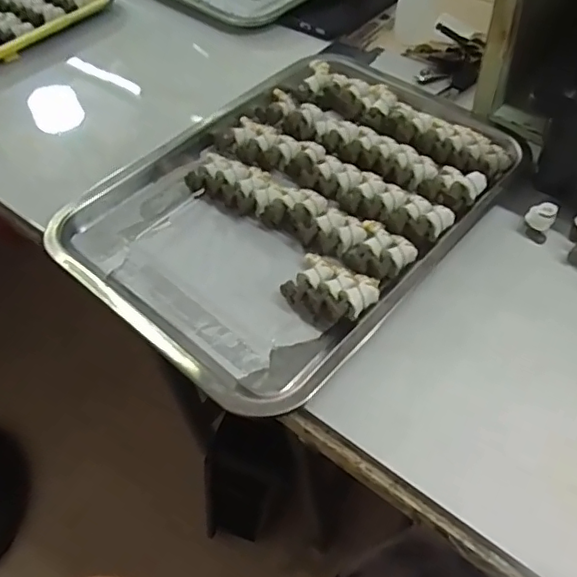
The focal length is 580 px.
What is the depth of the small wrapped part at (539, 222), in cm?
45.6
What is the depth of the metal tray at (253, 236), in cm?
48.1
